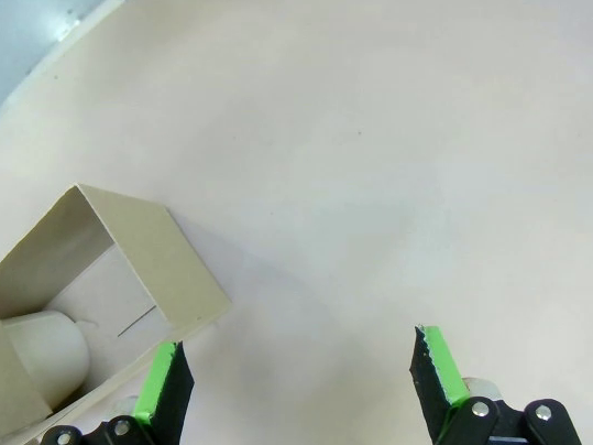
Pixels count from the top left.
Tell me the distance from the viewpoint to point x=438, y=306. -> It's 22.7 cm away.
Compute the depth of point x=251, y=29 in camera coordinates. -> It's 26.5 cm away.
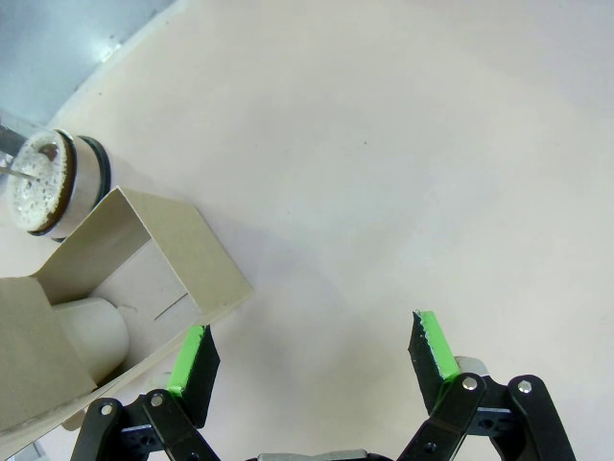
Tell me the distance from the viewpoint to point x=284, y=20. -> It's 25.9 cm away.
Compute the depth of point x=235, y=357 in camera coordinates. -> It's 24.7 cm away.
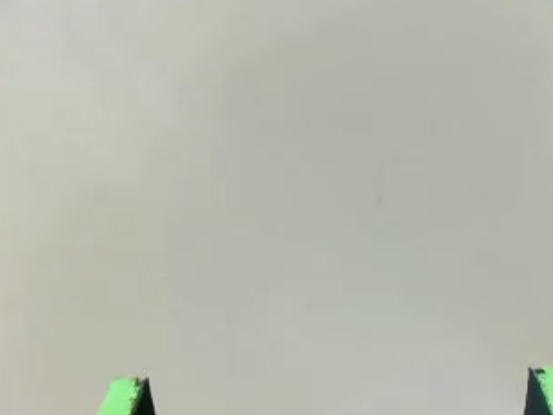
Tell me the distance from the viewpoint to point x=201, y=175. -> It's 44.8 cm away.
Compute the depth of point x=71, y=226 in camera coordinates. -> It's 45.5 cm away.
